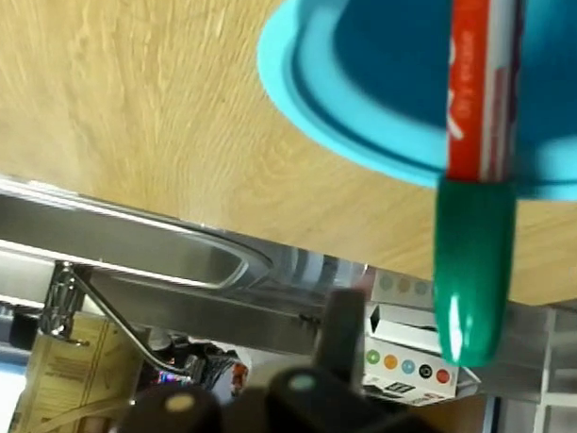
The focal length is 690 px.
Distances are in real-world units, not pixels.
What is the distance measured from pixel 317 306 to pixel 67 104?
694 millimetres

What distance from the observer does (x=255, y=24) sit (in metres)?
0.28

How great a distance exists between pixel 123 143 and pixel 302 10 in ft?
1.12

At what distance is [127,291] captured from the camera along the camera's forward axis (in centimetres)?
112.0

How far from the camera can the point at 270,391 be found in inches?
4.49

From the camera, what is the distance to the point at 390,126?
170 mm

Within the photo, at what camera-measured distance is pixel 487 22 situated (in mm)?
141

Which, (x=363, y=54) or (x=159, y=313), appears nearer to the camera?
(x=363, y=54)

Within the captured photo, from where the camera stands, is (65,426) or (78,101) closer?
(78,101)

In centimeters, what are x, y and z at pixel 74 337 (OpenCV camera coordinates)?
(-31.1, 18.0, 108.4)

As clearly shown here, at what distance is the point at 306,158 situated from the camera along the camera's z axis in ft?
1.32

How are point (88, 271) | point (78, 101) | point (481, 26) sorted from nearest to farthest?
point (481, 26) → point (78, 101) → point (88, 271)

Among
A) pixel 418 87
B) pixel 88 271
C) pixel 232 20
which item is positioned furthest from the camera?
pixel 88 271

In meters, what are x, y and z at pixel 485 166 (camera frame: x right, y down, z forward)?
(0.044, -0.011, 0.150)

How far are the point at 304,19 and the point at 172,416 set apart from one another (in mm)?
70

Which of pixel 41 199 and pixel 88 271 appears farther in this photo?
pixel 88 271

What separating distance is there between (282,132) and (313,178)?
0.209 ft

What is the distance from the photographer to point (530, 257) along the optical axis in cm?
48.7

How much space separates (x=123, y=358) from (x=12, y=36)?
852mm

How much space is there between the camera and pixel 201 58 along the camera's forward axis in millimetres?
315

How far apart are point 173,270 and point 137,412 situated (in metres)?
0.82

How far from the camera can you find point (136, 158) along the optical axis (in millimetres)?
470

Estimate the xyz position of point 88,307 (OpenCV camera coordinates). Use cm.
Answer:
(-29.1, 13.6, 108.5)
